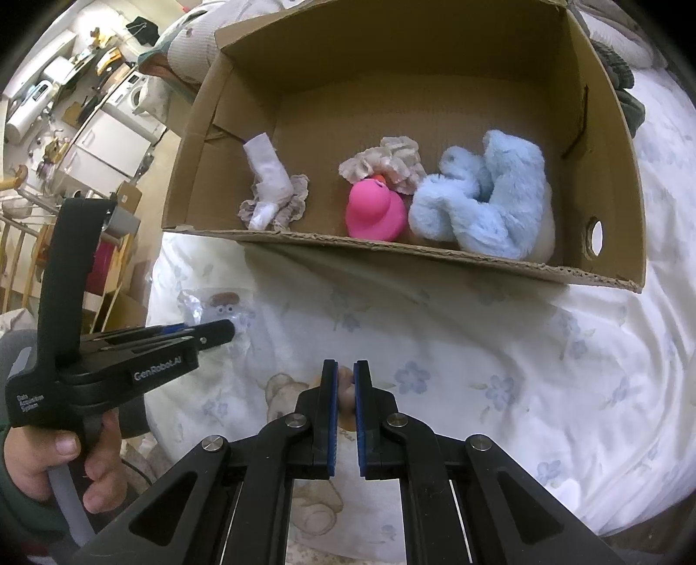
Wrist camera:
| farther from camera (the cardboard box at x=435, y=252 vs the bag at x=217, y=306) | the bag |
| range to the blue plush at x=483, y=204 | 12.5 centimeters |
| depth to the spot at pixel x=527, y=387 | 13.4 centimeters |
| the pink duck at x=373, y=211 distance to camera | 16.5 centimeters |
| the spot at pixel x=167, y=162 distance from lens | 153.3 centimeters |
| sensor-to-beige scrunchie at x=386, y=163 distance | 15.9 centimeters |
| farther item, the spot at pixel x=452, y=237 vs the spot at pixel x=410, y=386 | the spot at pixel x=410, y=386 |
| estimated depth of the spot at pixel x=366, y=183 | 16.1 centimeters |
